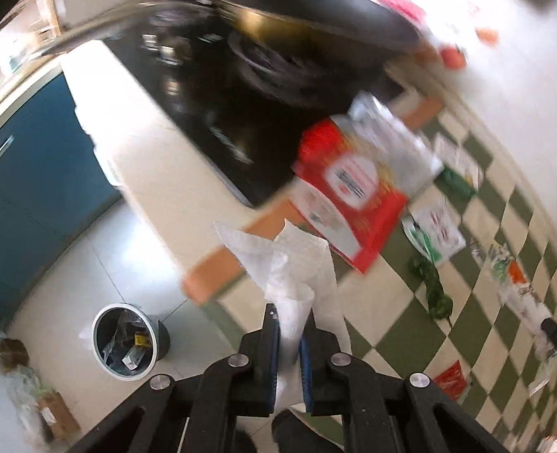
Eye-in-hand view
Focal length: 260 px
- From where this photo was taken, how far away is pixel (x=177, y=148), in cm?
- 28.1 cm
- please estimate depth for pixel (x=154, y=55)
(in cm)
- 35.7 cm
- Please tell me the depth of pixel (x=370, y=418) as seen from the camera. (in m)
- 0.044 m
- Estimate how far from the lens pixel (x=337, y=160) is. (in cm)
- 28.3 cm
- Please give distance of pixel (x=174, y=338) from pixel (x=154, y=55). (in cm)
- 94.1 cm
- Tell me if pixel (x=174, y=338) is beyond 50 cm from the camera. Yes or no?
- Yes
